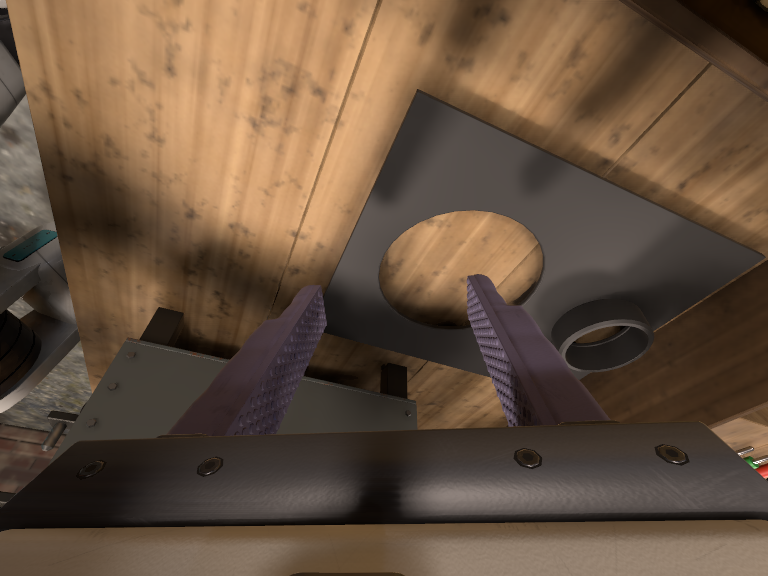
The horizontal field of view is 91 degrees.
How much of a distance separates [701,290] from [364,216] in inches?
10.49

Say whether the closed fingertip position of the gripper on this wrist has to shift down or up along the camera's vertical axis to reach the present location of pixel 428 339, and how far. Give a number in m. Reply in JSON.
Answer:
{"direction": "down", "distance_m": 0.040}

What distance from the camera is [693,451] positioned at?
6.5 centimetres

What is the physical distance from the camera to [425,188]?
236 millimetres

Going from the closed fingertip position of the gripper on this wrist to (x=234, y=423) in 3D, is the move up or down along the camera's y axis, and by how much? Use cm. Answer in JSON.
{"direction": "down", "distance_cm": 3.0}

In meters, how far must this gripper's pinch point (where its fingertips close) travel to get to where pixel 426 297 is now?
0.122

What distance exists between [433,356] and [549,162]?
8.09 inches

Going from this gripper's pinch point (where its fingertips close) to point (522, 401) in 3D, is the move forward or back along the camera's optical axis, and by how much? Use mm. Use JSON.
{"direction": "back", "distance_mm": 104}

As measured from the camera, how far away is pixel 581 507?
2.25 inches

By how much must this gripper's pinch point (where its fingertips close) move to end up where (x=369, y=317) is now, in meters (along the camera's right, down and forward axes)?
(-0.018, 0.019, 0.117)

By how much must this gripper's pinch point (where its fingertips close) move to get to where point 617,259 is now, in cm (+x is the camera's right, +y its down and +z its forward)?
(16.2, -2.7, 6.5)

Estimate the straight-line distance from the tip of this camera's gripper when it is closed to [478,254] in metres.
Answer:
0.111

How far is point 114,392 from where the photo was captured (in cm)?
27.9

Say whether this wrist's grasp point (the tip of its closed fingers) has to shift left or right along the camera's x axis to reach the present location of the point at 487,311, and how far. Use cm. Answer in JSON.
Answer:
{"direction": "right", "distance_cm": 3.6}

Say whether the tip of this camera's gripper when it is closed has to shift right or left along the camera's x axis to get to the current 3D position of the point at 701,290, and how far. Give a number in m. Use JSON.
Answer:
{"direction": "right", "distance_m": 0.240}

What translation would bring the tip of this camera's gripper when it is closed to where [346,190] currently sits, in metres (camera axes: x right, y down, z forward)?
(-0.031, -0.072, 0.046)

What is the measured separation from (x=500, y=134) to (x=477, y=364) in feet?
0.753

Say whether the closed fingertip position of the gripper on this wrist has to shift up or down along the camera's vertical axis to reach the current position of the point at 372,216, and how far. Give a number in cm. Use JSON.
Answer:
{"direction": "up", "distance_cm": 5.4}

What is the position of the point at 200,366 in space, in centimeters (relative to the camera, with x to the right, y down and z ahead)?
(-15.3, 6.5, 31.6)

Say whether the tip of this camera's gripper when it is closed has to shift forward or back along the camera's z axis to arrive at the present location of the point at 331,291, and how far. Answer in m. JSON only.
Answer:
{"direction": "forward", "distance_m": 0.095}
